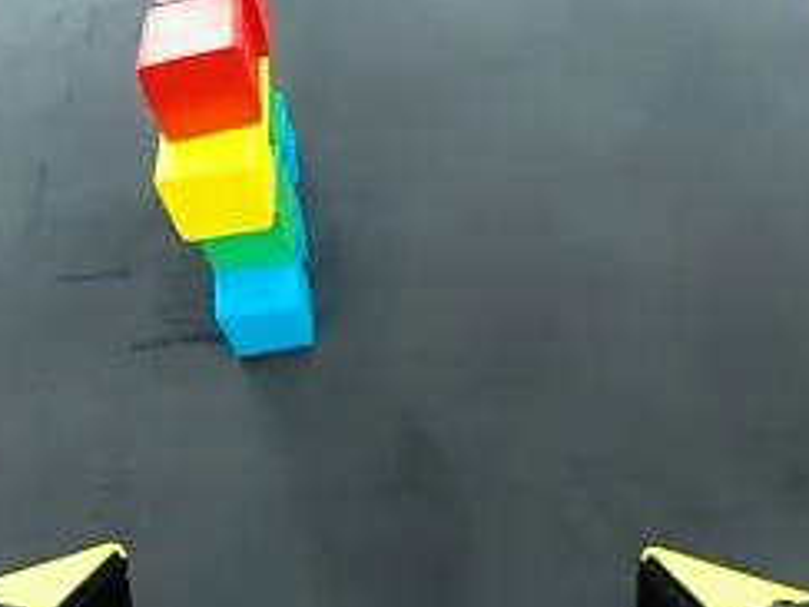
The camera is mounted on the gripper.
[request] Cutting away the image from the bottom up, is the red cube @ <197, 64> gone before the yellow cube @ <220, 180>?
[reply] No
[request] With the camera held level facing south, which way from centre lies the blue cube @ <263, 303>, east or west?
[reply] East
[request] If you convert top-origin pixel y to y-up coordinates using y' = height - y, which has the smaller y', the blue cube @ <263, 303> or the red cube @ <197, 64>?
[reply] The blue cube
